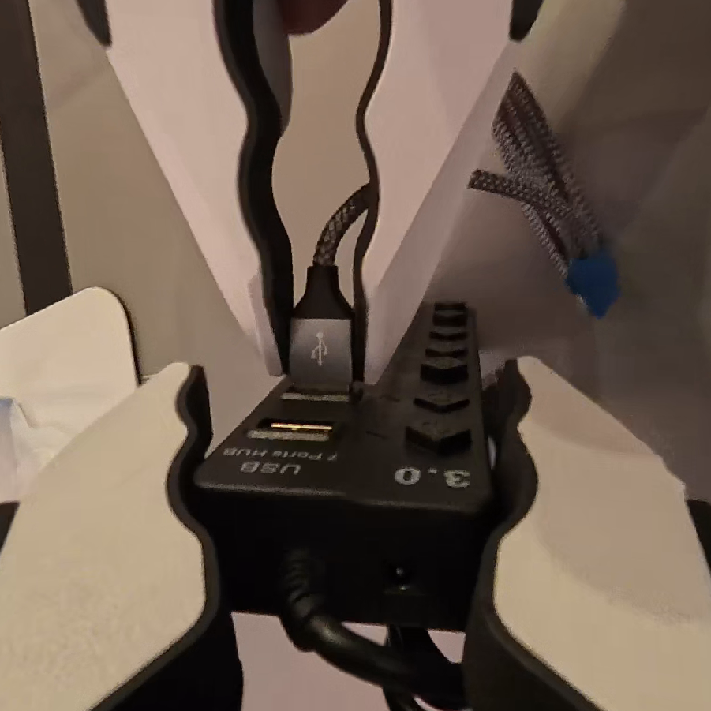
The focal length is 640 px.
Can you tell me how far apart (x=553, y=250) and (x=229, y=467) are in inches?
7.04

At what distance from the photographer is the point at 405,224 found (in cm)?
11.2

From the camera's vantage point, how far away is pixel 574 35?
0.244 metres

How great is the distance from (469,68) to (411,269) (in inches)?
1.31

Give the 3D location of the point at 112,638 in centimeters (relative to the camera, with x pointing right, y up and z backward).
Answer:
(-2.7, -3.1, -6.7)

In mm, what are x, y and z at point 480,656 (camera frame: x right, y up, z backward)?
(15, -35, -70)

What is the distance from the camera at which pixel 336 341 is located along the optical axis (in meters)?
0.127

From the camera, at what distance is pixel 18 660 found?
65mm

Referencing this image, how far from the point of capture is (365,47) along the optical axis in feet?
0.944

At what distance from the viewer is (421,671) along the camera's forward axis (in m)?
0.079

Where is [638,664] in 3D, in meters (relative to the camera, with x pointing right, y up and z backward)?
(0.030, -0.033, -0.064)

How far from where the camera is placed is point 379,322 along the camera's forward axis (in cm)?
12.2

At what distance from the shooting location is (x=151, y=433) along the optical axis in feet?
0.330

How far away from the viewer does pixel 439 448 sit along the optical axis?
10.0 centimetres
